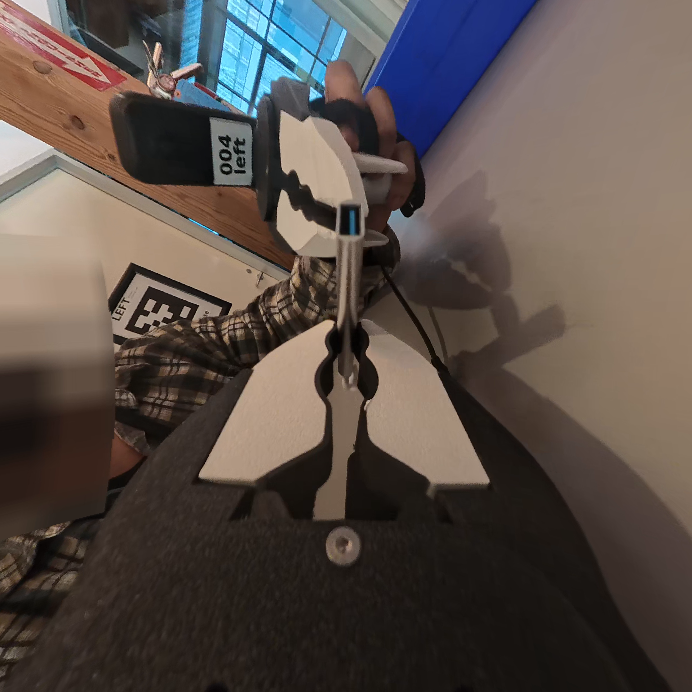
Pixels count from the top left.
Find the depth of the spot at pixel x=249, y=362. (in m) 0.452
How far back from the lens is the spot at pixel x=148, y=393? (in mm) 384
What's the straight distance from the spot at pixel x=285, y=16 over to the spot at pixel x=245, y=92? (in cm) 96.7
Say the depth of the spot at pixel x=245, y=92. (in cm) 404.6
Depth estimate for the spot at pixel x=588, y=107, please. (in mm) 175
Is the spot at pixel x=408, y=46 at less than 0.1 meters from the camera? Nope.
